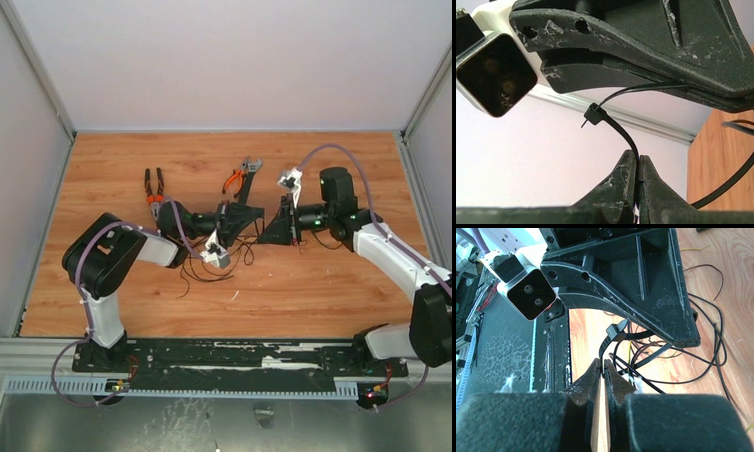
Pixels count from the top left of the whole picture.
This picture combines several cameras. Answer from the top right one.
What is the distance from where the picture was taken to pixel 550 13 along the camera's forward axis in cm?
13.7

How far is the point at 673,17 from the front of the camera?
118 mm

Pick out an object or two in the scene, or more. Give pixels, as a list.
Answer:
- zip tie (592,114)

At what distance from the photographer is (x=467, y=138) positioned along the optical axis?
74.4 cm

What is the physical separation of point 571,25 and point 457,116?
756 mm

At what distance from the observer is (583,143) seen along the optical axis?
79.2cm

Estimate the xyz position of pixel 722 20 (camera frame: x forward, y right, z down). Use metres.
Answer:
(0.111, 0.048, -0.038)

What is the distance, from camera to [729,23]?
106 mm

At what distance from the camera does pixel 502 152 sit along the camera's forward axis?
28.66 inches

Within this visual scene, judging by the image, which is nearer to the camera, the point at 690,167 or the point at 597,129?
the point at 690,167

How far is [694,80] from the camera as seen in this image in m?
0.10

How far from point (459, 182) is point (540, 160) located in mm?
180

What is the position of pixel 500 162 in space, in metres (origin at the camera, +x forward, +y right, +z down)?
(0.706, -0.252, 0.122)

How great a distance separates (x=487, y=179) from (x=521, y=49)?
0.56 meters

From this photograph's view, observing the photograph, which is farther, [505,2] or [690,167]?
[690,167]

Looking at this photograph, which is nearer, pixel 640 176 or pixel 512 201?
pixel 640 176

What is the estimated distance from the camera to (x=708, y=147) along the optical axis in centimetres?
63.9

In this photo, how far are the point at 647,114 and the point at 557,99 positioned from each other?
283 millimetres
